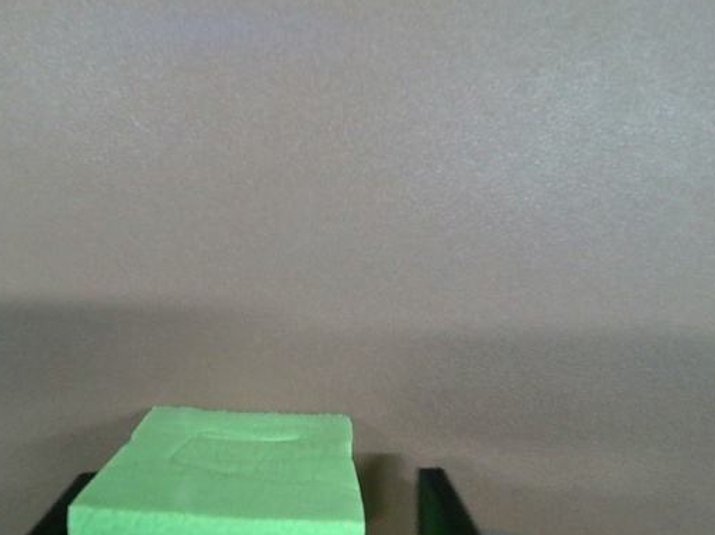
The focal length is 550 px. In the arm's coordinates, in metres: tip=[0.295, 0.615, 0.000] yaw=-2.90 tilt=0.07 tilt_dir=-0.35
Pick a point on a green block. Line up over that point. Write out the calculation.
Green block: at (228, 513)
Going straight down, the gripper lands at: (265, 478)
Offset right in the image ≈ 0.000 m
Offset up in the image ≈ 0.018 m (measured parallel to the ground, though from here the point appears below the landing spot)
Image right, in the arm's axes = (cos(yaw), sin(yaw)) = (cos(-2.90), sin(-2.90)) = (-0.971, -0.239)
Image up, in the arm's axes = (-sin(yaw), cos(yaw)) = (0.239, -0.971)
Move = offset right · image right + offset up · image up = 0.000 · (-0.971, -0.239) + 0.018 · (0.239, -0.971) = (0.004, -0.017) m
Goal = tip + move = (0.295, 0.615) + (0.004, -0.017) = (0.299, 0.598) m
Length of the move = √(0.004² + (-0.017)²) = 0.017 m
Lined up before the move (within 0.02 m)? 0.017 < 0.02, so yes
